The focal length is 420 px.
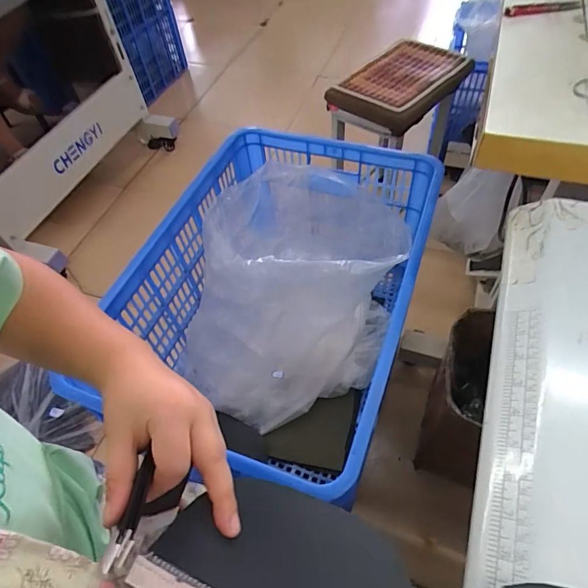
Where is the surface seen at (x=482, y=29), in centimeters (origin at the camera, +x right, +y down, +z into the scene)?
(60.8, -85.2, 133.9)

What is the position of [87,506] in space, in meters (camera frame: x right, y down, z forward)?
(-0.172, 0.178, 0.347)

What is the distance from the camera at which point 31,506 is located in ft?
0.818

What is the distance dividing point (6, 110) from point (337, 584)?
200.0 centimetres

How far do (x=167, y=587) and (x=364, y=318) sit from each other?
2.091 feet

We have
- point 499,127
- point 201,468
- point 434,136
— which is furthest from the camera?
point 434,136

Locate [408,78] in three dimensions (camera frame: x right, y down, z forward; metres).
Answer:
(0.296, -0.557, 1.078)

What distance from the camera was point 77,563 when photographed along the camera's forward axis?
239mm

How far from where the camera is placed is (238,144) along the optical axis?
81.3 centimetres

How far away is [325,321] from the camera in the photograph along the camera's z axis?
2.367 feet

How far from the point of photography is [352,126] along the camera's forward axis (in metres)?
1.099

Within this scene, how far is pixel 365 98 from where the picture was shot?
1037mm

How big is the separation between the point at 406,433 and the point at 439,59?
99.6 cm

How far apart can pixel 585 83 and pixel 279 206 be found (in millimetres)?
572

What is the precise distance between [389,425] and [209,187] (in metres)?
0.719

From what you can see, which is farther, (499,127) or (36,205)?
(36,205)

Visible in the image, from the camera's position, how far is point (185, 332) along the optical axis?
2.631 feet

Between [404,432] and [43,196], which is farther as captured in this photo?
[43,196]

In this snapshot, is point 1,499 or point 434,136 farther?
point 434,136

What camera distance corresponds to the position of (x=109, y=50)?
1.400 m

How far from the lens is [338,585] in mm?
260

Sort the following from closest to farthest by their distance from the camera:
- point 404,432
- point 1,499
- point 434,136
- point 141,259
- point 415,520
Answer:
1. point 1,499
2. point 141,259
3. point 415,520
4. point 404,432
5. point 434,136

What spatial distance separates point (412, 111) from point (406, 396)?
71.2 centimetres
